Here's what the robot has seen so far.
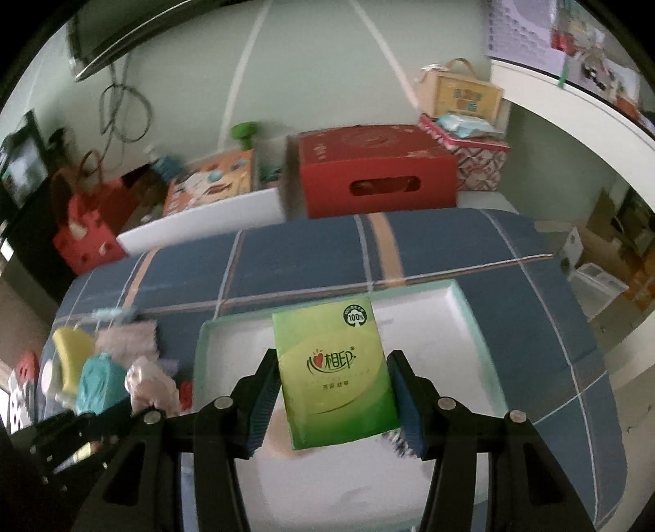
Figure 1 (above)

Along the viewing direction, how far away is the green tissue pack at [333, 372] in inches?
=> 3.9 in
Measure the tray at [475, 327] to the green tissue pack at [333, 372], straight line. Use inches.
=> 7.7 in
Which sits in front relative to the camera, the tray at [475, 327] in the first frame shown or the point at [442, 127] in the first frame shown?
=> the tray at [475, 327] in the first frame shown
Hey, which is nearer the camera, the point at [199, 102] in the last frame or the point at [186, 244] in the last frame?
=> the point at [186, 244] in the last frame
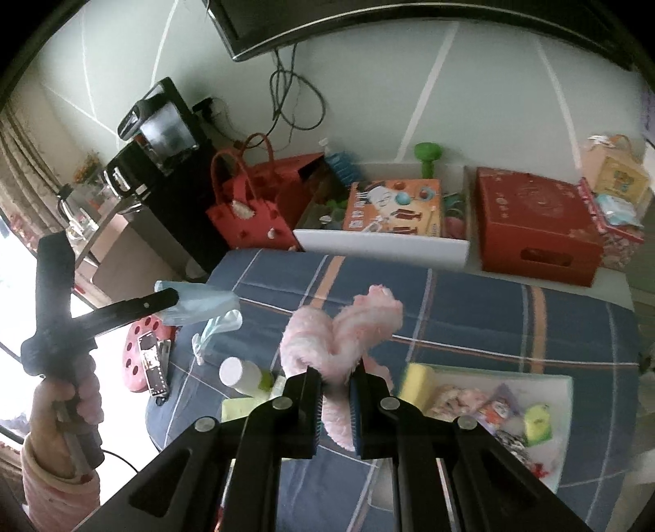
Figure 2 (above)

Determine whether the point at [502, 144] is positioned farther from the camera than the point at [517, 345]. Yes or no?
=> yes
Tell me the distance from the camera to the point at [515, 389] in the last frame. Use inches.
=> 11.7 in
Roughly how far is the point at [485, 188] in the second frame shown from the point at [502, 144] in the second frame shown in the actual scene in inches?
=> 6.4 in
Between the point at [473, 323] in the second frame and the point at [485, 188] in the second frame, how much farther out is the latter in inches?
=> 4.3 in
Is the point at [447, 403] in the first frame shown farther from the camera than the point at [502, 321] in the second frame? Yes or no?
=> no
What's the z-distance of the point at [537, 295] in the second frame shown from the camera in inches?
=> 14.5 in
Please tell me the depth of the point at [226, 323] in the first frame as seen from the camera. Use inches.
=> 10.6 in
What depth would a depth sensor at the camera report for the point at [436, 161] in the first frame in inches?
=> 17.4 in
